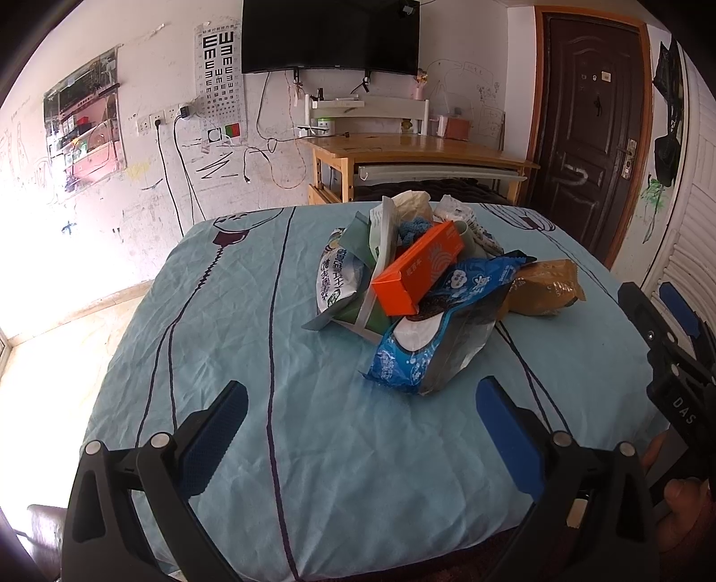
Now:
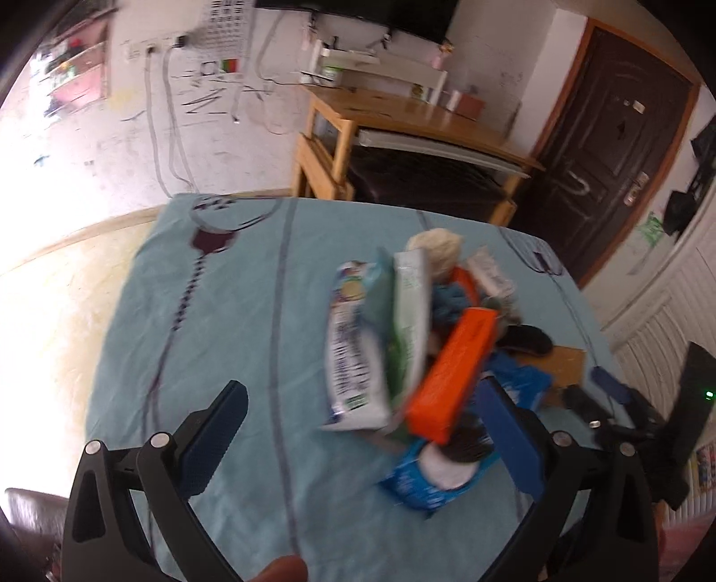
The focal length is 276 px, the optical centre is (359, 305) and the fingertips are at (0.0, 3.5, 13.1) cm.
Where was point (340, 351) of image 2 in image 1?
[324, 274]
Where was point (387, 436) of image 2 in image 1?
[366, 326]
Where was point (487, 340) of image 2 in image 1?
[443, 236]
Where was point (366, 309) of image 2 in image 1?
[347, 248]
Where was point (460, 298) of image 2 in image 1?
[422, 223]
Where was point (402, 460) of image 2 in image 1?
[381, 343]
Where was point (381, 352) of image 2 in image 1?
[361, 272]
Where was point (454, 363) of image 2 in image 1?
[411, 251]
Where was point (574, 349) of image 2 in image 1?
[559, 260]
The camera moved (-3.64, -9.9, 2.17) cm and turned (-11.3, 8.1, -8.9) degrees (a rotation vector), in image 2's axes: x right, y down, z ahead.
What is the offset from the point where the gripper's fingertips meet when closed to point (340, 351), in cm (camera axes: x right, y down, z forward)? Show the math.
Same point in image 1: (324, 274)
Lens distortion: small
Without the rotation = (324, 274) rotated by (11.3, -8.1, 8.9) degrees = (291, 207)
Shift in y = 207 − 351 = -144 px
Pixels from centre = 207 − 305 = -98 px
Depth = (focal length × move down − pixels from centre × move ahead) / shift = (276 × (-9.9) − (-98) × 2.17) / (-144) = (-2732.4 − (-212.66)) / (-144) = -2519.74 / (-144) = 17.5 cm
Right of the camera = (x − centre x) × depth / focal length = (340 − 359) × 17.5 / 276 = -1.2 cm
Down from the camera = (y − centre y) × depth / focal length = (351 − 305) × 17.5 / 276 = 2.9 cm
From the fingertips = (right, down, depth) − fingertips = (-1.2, 2.9, 17.5) − (0.0, 3.5, 13.1) = (-1.2, -0.6, 4.4) cm
Would closing now pinch that exact spot? no
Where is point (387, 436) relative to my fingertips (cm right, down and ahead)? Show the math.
Same point in image 1: (366, 326)
Lens distortion: small
Without the rotation = (366, 326) rotated by (11.3, -8.1, 8.9) degrees = (328, 269)
Shift in y = 269 − 436 = -167 px
Pixels from centre = 269 − 305 = -36 px
Depth = (focal length × move down − pixels from centre × move ahead) / shift = (276 × (-9.9) − (-36) × 2.17) / (-167) = (-2732.4 − (-78.12)) / (-167) = -2654.28 / (-167) = 15.9 cm
Right of the camera ≈ 1.8 cm
Down from the camera ≈ 8.3 cm
From the fingertips = (right, down, depth) − fingertips = (1.8, 8.3, 15.9) − (0.0, 3.5, 13.1) = (1.8, 4.8, 2.8) cm
Would closing now pinch that exact spot? no
